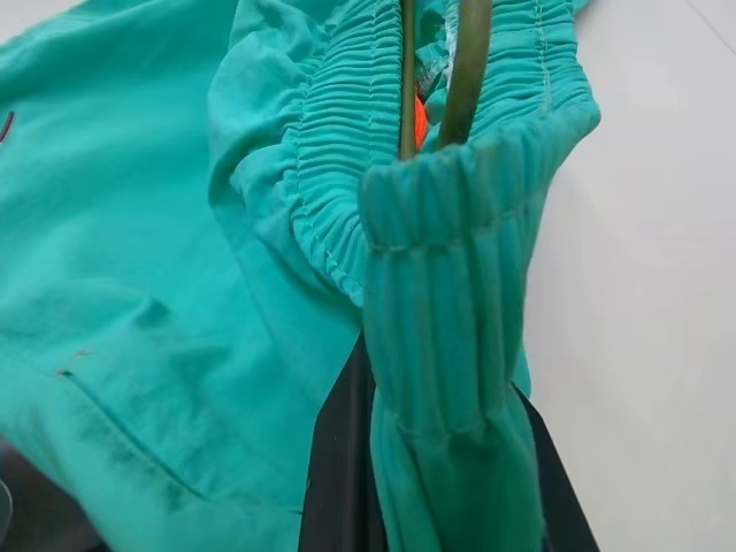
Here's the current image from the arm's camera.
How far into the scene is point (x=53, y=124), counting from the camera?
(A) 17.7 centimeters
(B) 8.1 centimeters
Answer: (A)
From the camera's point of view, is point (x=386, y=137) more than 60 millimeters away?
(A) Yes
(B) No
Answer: (A)
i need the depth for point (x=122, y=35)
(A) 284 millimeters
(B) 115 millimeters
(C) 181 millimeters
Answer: (C)
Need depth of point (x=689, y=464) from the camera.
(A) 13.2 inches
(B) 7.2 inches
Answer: (B)
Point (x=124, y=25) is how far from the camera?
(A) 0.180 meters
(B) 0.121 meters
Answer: (A)
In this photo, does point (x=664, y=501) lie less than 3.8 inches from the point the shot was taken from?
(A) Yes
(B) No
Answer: (B)
